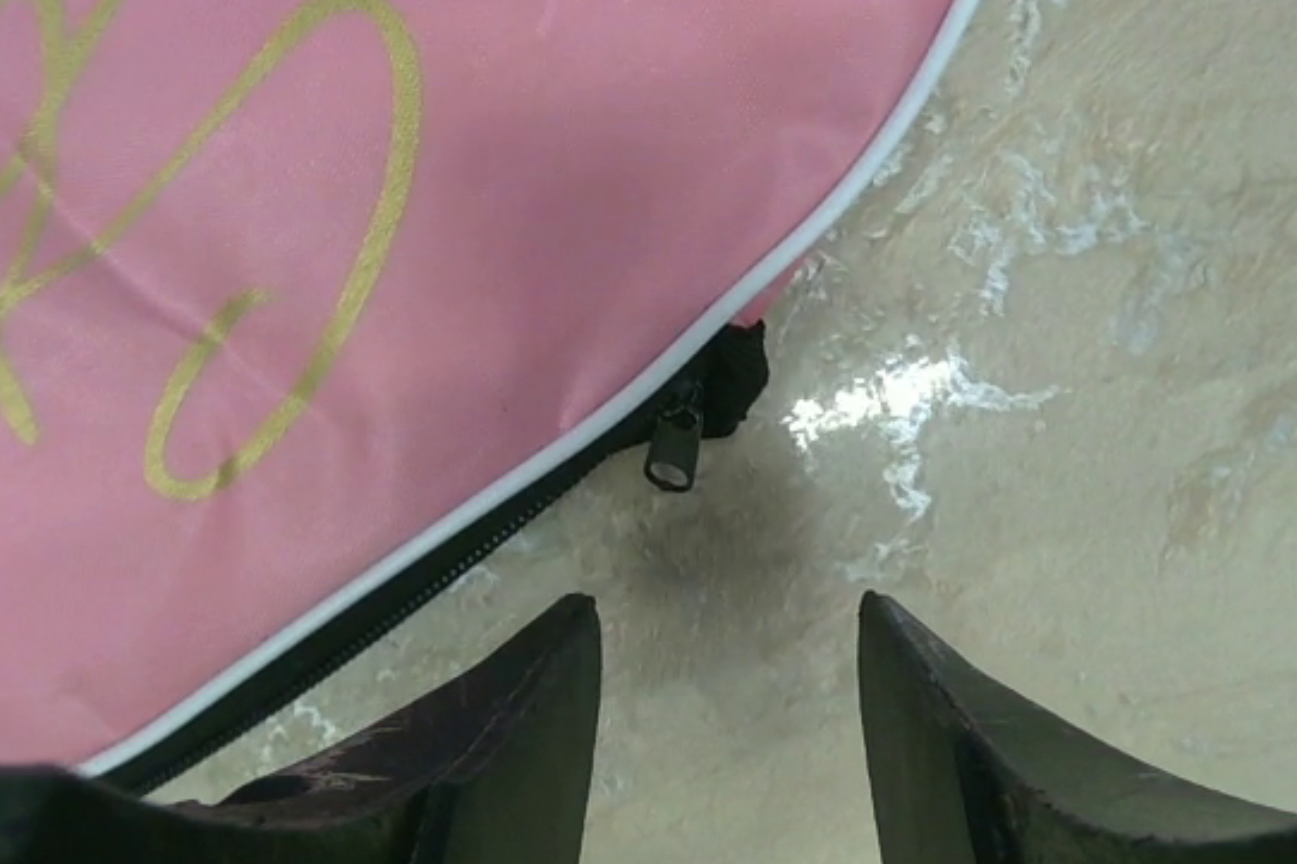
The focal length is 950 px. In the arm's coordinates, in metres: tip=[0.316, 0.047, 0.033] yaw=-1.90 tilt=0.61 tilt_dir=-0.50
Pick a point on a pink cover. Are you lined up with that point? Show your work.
Pink cover: pixel (338, 202)
Going straight down, the gripper lands at: (715, 569)
Gap right in the picture ≈ -0.051 m
Gap up in the picture ≈ 0.063 m
Picture right, in the arm's axes = (cos(yaw), sin(yaw)) = (cos(-1.90), sin(-1.90)) = (-0.323, -0.946)
Picture up, in the arm's axes = (-sin(yaw), cos(yaw)) = (0.946, -0.323)
Move = gap right · picture right + gap up · picture up = -0.051 · (-0.323, -0.946) + 0.063 · (0.946, -0.323) = (0.076, 0.028) m
Goal = tip + move = (0.316, 0.047) + (0.076, 0.028) = (0.392, 0.075) m
Distance to move = √(0.076² + 0.028²) = 0.081 m
Lined up (within 0.02 m)? 0.081 ≥ 0.02, so no
